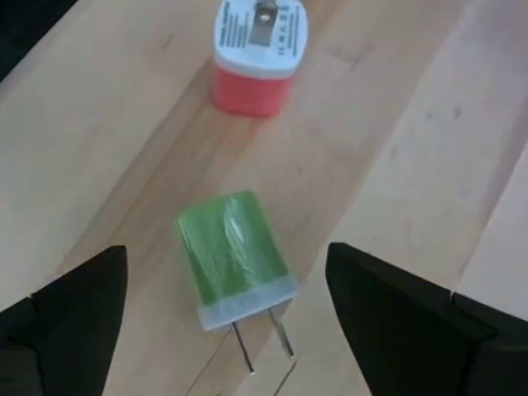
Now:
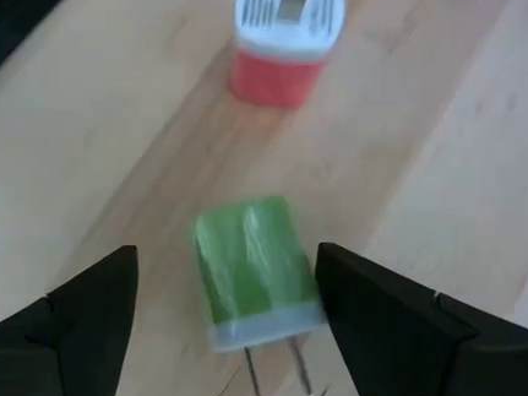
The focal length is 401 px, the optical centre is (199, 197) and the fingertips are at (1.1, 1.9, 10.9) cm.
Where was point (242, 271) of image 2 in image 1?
[224, 257]
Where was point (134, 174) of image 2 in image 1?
[126, 176]
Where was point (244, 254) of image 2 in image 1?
[225, 243]
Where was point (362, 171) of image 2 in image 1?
[328, 169]
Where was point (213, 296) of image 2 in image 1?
[202, 282]
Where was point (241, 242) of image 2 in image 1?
[222, 233]
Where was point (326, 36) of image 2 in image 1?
[293, 56]
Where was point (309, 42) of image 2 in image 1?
[278, 61]
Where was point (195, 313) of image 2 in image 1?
[186, 297]
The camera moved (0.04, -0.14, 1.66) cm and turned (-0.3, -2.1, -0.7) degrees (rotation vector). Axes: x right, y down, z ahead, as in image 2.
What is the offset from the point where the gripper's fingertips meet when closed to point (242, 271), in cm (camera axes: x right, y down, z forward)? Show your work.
In image 1: (224, 257)
Lens distortion: small
With the camera's turn undone = (224, 257) rotated by (0.3, 2.1, 0.7) degrees = (238, 255)
Disparity in y = 255 − 271 = -16 px
Pixels from centre = 255 − 197 = 58 px
Depth = (focal length × move down − pixels from centre × move ahead) / disparity = (401 × (-0.14) − 58 × 1.66) / (-16) = (-56.14 − 96.28) / (-16) = -152.42 / (-16) = 9.5 cm
Right of the camera = (x − centre x) × depth / focal length = (242 − 199) × 9.5 / 401 = 1.0 cm
Down from the camera = (y − centre y) × depth / focal length = (271 − 197) × 9.5 / 401 = 1.8 cm
From the fingertips = (right, down, depth) − fingertips = (1.0, 1.8, 9.5) − (1.1, 1.9, 10.9) = (-0.1, -0.1, -1.4) cm
Is that point where the fingertips would close? yes
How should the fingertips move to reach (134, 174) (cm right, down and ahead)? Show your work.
In image 1: (126, 176)
Lens distortion: small
With the camera's turn undone = (126, 176) rotated by (0.3, 2.1, 0.7) degrees = (141, 173)
Disparity in x = 141 − 134 = 7 px, too small to triangulate
Depth by eye ≈ 13.3 cm
Right of the camera = (x − centre x) × depth / focal length = (134 − 199) × 13.3 / 401 = -2.2 cm
Down from the camera = (y − centre y) × depth / focal length = (174 − 197) × 13.3 / 401 = -0.8 cm
From the fingertips = (right, down, depth) − fingertips = (-2.2, -0.8, 13.3) − (1.1, 1.9, 10.9) = (-3.3, -2.7, 2.4) cm
Is that point where the fingertips would close? no
